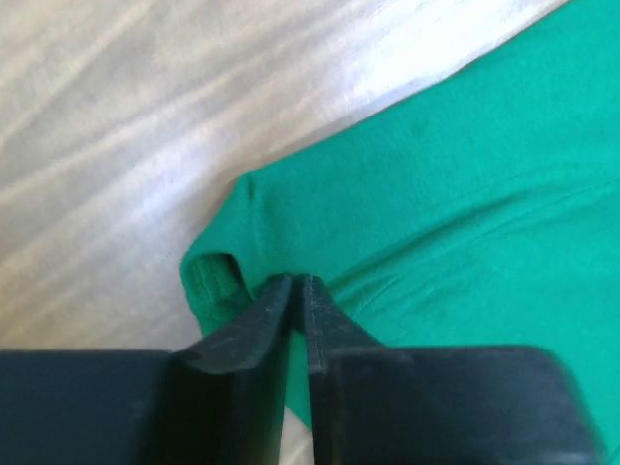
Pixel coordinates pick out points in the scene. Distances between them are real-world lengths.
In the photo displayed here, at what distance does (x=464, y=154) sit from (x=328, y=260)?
6.5 centimetres

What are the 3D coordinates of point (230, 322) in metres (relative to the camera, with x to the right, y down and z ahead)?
(-0.019, 0.022, 0.095)

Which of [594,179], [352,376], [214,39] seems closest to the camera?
[352,376]

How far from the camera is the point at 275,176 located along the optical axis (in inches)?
5.54

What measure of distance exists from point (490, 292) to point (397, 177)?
0.210 ft

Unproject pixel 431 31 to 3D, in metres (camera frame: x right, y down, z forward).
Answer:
(0.044, -0.073, 0.142)

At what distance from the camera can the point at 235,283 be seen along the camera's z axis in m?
0.143

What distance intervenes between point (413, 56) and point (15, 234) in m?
0.157

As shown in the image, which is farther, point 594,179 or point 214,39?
point 594,179

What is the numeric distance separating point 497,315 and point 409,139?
0.084 m

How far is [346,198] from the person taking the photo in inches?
5.67

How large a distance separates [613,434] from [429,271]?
134mm

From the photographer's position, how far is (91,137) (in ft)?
0.441

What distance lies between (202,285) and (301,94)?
7.8 cm

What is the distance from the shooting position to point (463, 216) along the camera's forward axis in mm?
150

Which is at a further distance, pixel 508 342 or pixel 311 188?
pixel 508 342

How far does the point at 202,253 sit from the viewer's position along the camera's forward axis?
0.445 feet

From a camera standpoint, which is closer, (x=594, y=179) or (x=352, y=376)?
(x=352, y=376)

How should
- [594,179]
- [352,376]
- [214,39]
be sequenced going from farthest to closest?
[594,179] > [214,39] > [352,376]

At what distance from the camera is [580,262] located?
0.531 feet

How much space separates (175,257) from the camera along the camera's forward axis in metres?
0.146

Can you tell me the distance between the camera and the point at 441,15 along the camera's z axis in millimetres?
141

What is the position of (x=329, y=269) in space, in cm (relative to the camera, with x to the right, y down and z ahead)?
(0.7, 1.4, 14.8)
